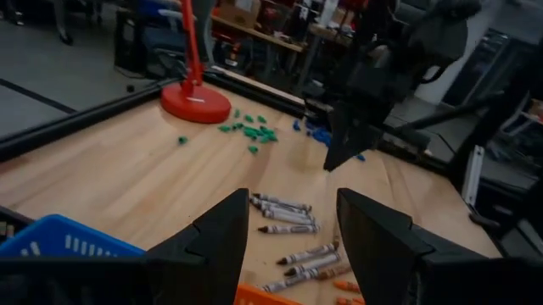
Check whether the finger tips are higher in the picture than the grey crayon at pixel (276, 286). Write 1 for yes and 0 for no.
1.
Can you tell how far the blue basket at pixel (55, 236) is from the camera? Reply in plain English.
Maybe 211 mm.
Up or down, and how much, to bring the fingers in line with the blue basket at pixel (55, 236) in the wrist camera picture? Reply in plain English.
You need 77 mm down.
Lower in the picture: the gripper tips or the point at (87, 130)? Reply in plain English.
The gripper tips are lower in the picture.
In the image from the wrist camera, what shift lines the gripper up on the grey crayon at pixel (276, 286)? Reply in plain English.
You'd go 7 mm to the left and 174 mm down.
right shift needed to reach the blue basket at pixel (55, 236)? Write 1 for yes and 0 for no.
0
